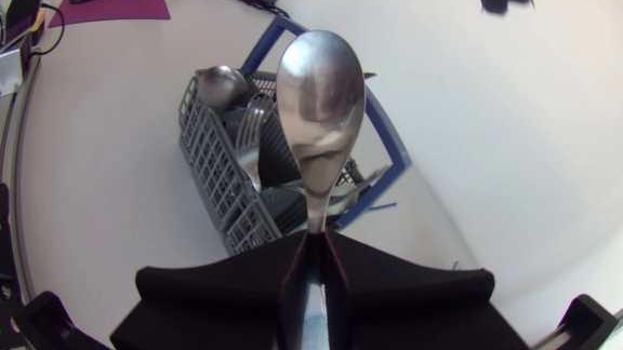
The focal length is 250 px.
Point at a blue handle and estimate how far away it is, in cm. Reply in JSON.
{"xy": [281, 25], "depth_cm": 22.9}
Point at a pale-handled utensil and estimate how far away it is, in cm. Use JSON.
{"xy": [320, 81], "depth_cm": 9.1}
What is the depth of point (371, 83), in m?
0.780
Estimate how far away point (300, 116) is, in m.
0.096
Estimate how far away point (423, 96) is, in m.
0.682
